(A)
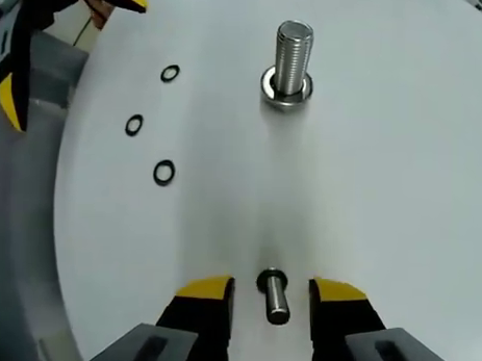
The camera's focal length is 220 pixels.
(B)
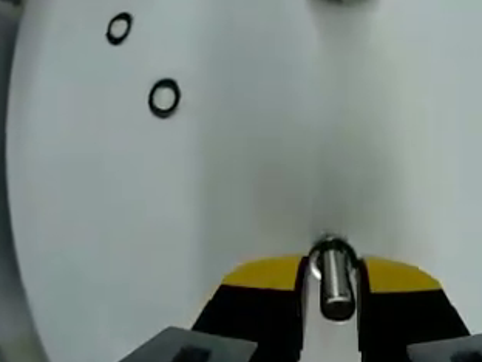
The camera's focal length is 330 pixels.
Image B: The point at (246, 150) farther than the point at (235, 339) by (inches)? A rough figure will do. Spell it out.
Three inches.

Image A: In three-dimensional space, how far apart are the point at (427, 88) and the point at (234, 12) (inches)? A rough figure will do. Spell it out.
Eight inches.

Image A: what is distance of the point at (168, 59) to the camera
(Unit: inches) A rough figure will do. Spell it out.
Seven inches.

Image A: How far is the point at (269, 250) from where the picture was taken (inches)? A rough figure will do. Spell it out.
Five inches.

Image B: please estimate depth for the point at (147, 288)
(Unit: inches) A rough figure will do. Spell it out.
Six inches.

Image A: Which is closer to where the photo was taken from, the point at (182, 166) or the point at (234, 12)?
The point at (182, 166).

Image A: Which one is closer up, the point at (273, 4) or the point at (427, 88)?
The point at (427, 88).

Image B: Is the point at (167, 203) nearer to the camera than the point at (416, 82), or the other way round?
The point at (416, 82).

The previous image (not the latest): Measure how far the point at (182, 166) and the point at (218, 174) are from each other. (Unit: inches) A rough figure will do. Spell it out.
One inch.

